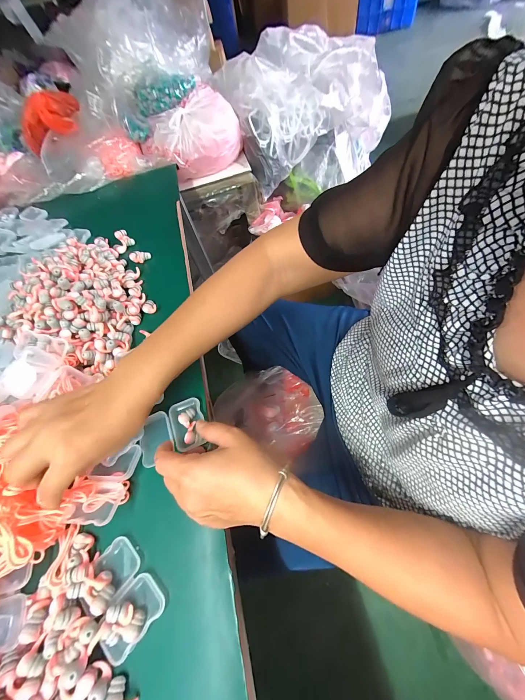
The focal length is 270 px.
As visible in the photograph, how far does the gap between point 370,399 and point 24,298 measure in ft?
1.59

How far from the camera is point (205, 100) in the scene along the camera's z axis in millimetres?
599

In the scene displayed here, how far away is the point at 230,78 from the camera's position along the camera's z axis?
28.24 inches

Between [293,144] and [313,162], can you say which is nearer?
[293,144]

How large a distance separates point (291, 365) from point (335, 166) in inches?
24.98

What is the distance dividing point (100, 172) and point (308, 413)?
0.69m

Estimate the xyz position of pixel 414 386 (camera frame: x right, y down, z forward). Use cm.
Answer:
(14.3, 3.3, 25.1)

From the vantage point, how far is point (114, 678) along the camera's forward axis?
0.751 feet

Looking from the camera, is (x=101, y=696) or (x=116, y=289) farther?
(x=116, y=289)

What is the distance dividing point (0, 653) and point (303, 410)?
437 millimetres

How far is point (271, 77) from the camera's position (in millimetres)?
655

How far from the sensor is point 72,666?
22.7 cm

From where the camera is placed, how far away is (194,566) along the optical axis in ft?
0.86

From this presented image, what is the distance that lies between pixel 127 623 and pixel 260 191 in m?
0.82

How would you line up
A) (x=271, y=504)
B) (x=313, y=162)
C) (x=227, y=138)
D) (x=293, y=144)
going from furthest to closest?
1. (x=313, y=162)
2. (x=293, y=144)
3. (x=227, y=138)
4. (x=271, y=504)

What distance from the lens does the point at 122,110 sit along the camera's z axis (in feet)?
2.06

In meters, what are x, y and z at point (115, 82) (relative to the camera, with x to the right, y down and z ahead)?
(-0.342, -0.622, 0.611)

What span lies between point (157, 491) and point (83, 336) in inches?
8.72

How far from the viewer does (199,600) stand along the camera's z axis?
249mm

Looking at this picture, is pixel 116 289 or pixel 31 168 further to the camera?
pixel 31 168

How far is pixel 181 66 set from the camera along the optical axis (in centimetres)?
60.7

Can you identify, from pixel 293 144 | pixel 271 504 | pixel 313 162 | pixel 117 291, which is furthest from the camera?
pixel 313 162

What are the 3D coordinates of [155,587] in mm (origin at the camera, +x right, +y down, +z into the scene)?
(-96, 213, 253)
